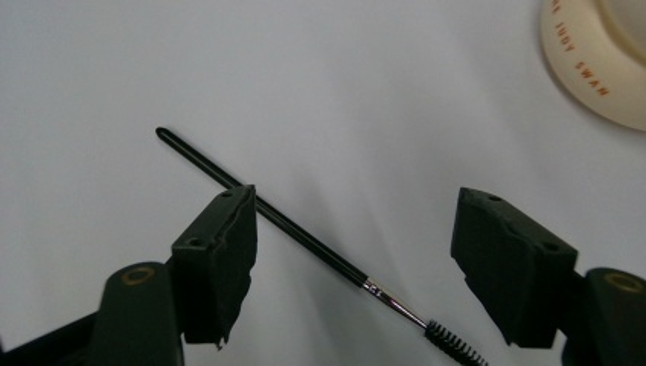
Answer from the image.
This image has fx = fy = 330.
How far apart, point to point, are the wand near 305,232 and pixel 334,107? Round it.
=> 0.06 meters
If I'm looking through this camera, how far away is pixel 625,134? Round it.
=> 0.16 meters
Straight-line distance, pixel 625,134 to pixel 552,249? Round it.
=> 0.14 meters
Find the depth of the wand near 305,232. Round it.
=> 0.14 meters
